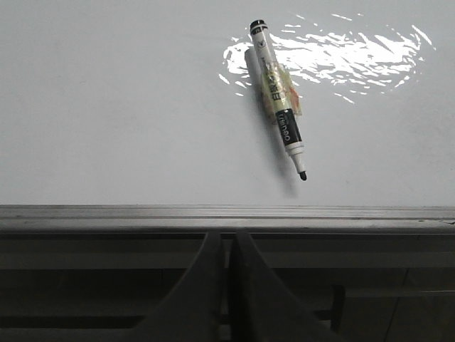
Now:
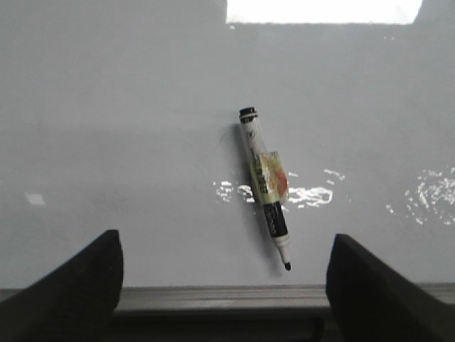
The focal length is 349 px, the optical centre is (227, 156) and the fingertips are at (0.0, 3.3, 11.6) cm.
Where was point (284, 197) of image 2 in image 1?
[295, 110]
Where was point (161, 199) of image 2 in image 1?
[171, 117]
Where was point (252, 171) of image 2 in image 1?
[264, 80]
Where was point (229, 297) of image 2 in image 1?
[239, 216]
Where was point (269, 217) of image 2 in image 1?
[282, 125]
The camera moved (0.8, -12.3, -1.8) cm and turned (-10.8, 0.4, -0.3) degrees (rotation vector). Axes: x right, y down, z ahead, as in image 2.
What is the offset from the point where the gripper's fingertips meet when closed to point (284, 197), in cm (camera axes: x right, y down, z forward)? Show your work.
Same point in image 1: (295, 110)
Lens distortion: small
Without the rotation = (295, 110) rotated by (10.8, -0.4, 0.3) degrees = (296, 41)
Shift in y = 41 − 197 = -156 px
Pixels from centre = 41 − 156 = -115 px
Depth = (focal length × move down − pixels from centre × move ahead) ÷ shift = (349 × (-12.3) − (-115) × (-1.8)) ÷ (-156) = (-4292.7 − 207) ÷ (-156) = -4499.7 ÷ (-156) = 28.8 cm
Right of the camera = (x − centre x) × depth ÷ focal length = (284 − 227) × 28.8 ÷ 349 = 4.7 cm
Down from the camera = (y − centre y) × depth ÷ focal length = (197 − 156) × 28.8 ÷ 349 = 3.4 cm
From the fingertips = (right, down, depth) − fingertips = (4.7, 3.4, 28.8) − (0.0, 3.3, 11.6) = (4.7, 0.1, 17.2) cm
Would the fingertips close on that exact spot? no
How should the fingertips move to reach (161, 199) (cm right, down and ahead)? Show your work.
Same point in image 1: (171, 117)
Lens distortion: small
Without the rotation = (171, 117) rotated by (10.8, -0.4, 0.3) degrees = (167, 48)
Shift in y = 48 − 199 = -151 px
Pixels from centre = 48 − 156 = -108 px
Depth = (focal length × move down − pixels from centre × move ahead) ÷ shift = (349 × (-12.3) − (-108) × (-1.8)) ÷ (-151) = (-4292.7 − 194.4) ÷ (-151) = -4487.1 ÷ (-151) = 29.7 cm
Right of the camera = (x − centre x) × depth ÷ focal length = (161 − 227) × 29.7 ÷ 349 = -5.6 cm
Down from the camera = (y − centre y) × depth ÷ focal length = (199 − 156) × 29.7 ÷ 349 = 3.7 cm
From the fingertips = (right, down, depth) − fingertips = (-5.6, 3.7, 29.7) − (0.0, 3.3, 11.6) = (-5.6, 0.4, 18.1) cm
Would the fingertips close on that exact spot? no
